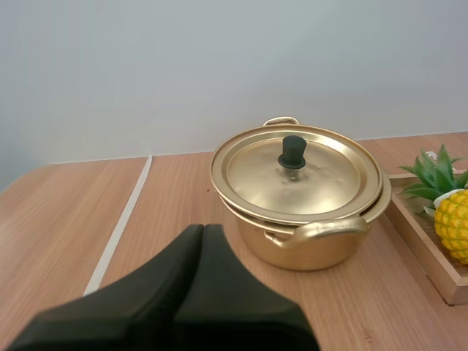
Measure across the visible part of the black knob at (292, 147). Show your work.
True size ≈ 3.3 cm
Edge pixels: (291, 169), (293, 135)
Size in pixels = √((293 - 291)² + (169 - 135)²) = 34 px
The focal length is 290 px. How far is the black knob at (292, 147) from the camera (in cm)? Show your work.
Depth = focal length · true size / size in pixels = 290 · 3.3 / 34 = 28.1 cm
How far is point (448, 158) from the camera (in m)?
0.291
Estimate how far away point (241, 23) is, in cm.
39.1
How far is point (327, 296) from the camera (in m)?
0.249
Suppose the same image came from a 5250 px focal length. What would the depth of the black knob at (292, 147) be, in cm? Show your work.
Depth = focal length · true size / size in pixels = 5250 · 3.3 / 34 = 509.6 cm
